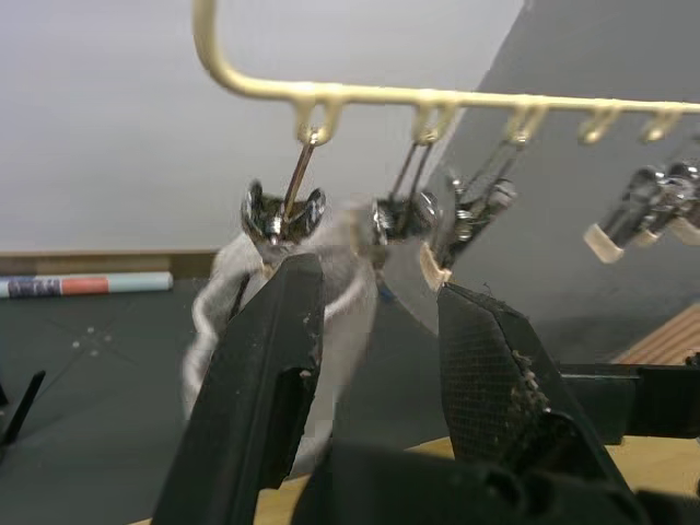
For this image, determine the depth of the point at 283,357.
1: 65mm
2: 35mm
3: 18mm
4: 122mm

1

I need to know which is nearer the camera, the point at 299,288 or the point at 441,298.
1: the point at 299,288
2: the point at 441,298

1

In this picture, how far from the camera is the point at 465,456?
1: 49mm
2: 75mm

2

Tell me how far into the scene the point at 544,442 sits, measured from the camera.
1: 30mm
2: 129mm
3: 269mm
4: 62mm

4

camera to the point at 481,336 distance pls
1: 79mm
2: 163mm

1

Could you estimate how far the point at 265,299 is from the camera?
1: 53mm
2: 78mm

2

